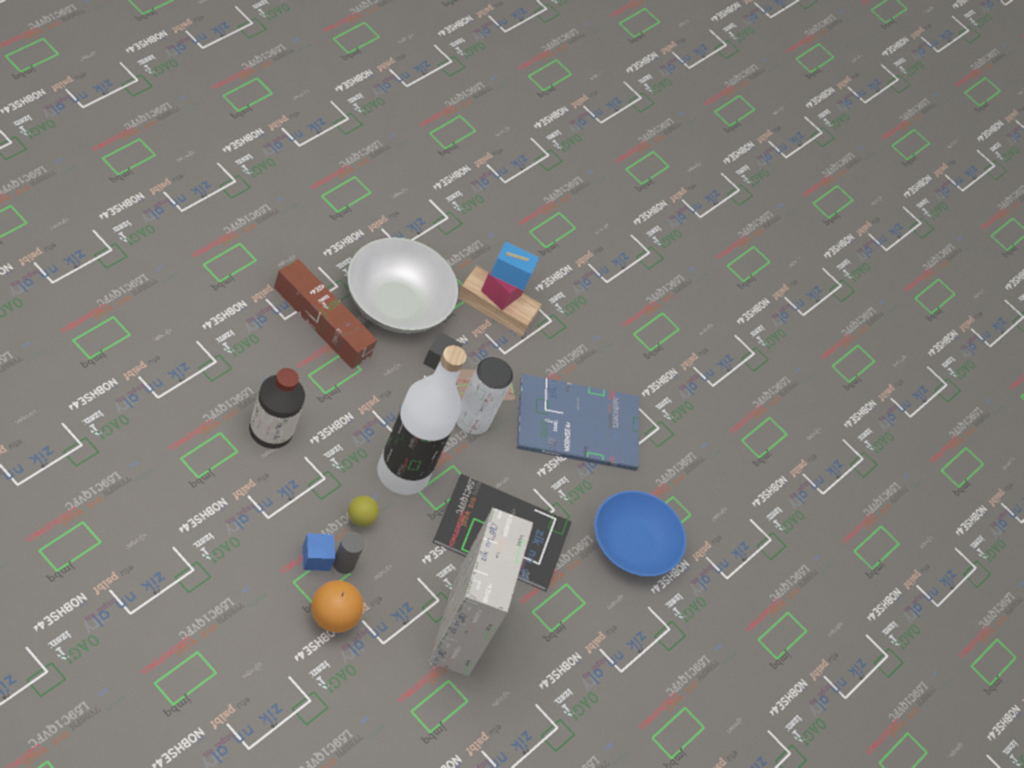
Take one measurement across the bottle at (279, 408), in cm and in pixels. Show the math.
Actual size ≈ 6.2 cm
Opposite edges: (256, 400), (299, 415)
Size in the image = √((299 − 256)² + (415 − 400)²) = 46 px
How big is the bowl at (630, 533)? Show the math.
Actual size ≈ 13.1 cm
Opposite edges: (595, 533), (684, 533)
Size in the image = 684 − 595 = 89 px
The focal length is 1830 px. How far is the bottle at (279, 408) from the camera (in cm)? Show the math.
Depth = focal length × actual size / size in the image = 1830 × 6.2 / 46 = 246.7 cm
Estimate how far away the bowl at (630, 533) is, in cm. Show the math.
Depth = focal length × actual size / size in the image = 1830 × 13.1 / 89 = 269.4 cm
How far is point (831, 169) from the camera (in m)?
3.151
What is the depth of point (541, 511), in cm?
260.1
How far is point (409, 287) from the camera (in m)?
2.762
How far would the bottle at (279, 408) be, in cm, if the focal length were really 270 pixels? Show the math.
Depth = focal length × actual size / size in the image = 270 × 6.2 / 46 = 36.4 cm
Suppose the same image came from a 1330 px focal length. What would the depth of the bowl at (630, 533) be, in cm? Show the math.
Depth = focal length × actual size / size in the image = 1330 × 13.1 / 89 = 195.8 cm
